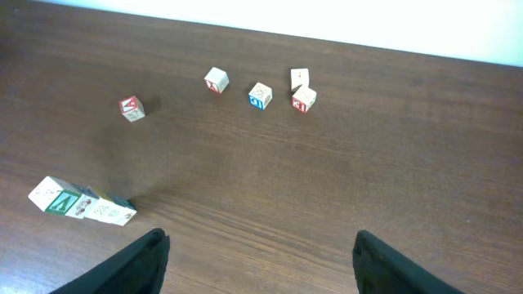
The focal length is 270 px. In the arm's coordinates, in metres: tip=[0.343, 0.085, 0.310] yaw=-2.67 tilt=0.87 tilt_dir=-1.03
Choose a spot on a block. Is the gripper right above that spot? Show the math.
Block: at (216, 78)
Going straight down, the gripper lands at: (275, 263)
Gap right in the picture ≈ -0.102 m
Gap up in the picture ≈ 0.310 m
Picture right, in the arm's axes = (cos(yaw), sin(yaw)) = (cos(-2.67), sin(-2.67)) = (-0.891, -0.454)
Picture up, in the arm's axes = (-sin(yaw), cos(yaw)) = (0.454, -0.891)
Move = gap right × picture right + gap up × picture up = -0.102 × (-0.891, -0.454) + 0.310 × (0.454, -0.891) = (0.232, -0.230) m
New position = tip + move = (0.343, 0.085) + (0.232, -0.230) = (0.575, -0.145) m
Distance to move = √(0.232² + (-0.230)²) = 0.327 m
Lined up (within 0.02 m)? 0.327 ≥ 0.02, so no
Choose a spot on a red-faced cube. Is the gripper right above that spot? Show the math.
Red-faced cube: at (304, 97)
Going straight down, the gripper lands at: (275, 263)
Gap right in the picture ≈ 0.054 m
Gap up in the picture ≈ 0.261 m
Picture right, in the arm's axes = (cos(yaw), sin(yaw)) = (cos(-2.67), sin(-2.67)) = (-0.891, -0.454)
Picture up, in the arm's axes = (-sin(yaw), cos(yaw)) = (0.454, -0.891)
Move = gap right × picture right + gap up × picture up = 0.054 × (-0.891, -0.454) + 0.261 × (0.454, -0.891) = (0.070, -0.257) m
New position = tip + move = (0.343, 0.085) + (0.070, -0.257) = (0.413, -0.172) m
Distance to move = √(0.070² + (-0.257)²) = 0.266 m
Lined up (within 0.02 m)? 0.266 ≥ 0.02, so no
